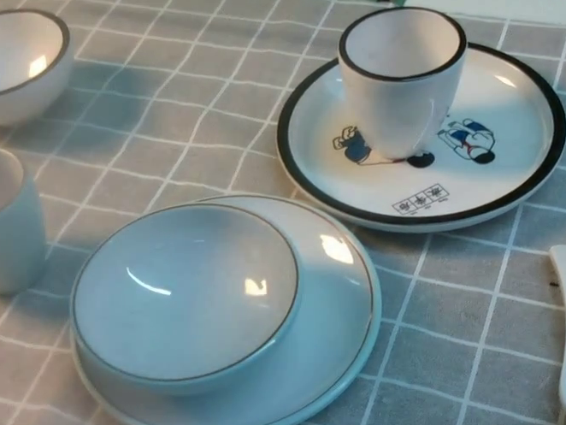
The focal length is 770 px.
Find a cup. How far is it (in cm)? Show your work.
Pixel: (403, 43)
Endpoints: (340, 68), (454, 94)
Apparent size = sqrt((454 - 340)^2 + (94 - 68)^2) = 117 px
True size ≈ 7.3 cm
Depth = focal length * true size / apparent size = 770 * 7.3 / 117 = 48.0 cm
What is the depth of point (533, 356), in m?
0.43
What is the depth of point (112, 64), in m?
0.64
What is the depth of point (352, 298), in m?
0.46
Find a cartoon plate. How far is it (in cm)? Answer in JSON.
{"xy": [438, 191], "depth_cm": 51.2}
